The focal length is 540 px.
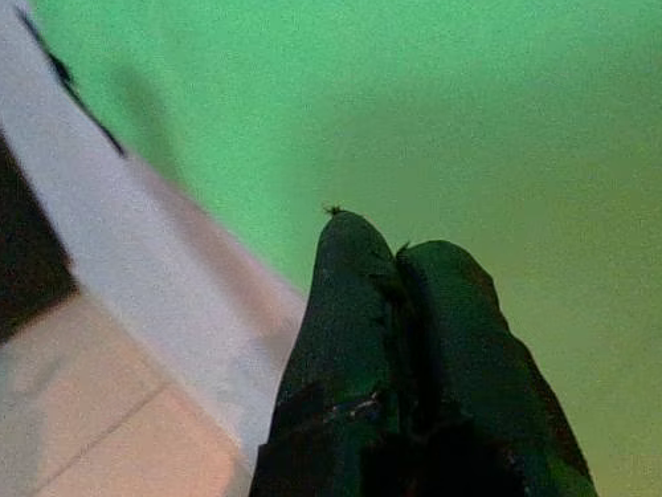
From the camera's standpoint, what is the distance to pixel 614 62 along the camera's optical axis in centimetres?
11.2

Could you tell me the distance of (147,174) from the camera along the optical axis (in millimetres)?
370

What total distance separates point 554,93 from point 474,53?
0.023m

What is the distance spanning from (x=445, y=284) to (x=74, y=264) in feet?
3.099

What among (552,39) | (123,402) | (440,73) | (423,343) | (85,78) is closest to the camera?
(423,343)

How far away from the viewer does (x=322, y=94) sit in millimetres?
187

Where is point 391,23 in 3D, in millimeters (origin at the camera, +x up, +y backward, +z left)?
(64, -148, -17)

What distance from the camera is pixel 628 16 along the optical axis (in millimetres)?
105

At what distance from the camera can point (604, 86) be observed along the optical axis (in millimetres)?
117

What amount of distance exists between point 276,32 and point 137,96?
0.489 feet

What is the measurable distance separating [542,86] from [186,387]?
0.797 meters

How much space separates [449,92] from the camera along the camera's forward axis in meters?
0.148

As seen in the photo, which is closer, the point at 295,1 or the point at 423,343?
the point at 423,343

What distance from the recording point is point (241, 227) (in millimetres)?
309

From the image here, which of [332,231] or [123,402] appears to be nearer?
[332,231]

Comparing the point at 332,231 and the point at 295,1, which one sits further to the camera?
the point at 295,1

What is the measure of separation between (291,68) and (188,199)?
0.174m

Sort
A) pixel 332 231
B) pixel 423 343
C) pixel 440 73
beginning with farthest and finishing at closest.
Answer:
1. pixel 440 73
2. pixel 332 231
3. pixel 423 343

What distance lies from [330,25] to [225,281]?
10.11 inches

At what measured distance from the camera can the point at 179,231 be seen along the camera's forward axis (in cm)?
39.6

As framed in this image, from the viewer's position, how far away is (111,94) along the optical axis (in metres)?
0.330

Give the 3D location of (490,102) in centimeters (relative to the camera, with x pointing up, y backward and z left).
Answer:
(3.9, -14.1, -4.3)

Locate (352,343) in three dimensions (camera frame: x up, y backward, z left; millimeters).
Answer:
(-11, -62, -3)
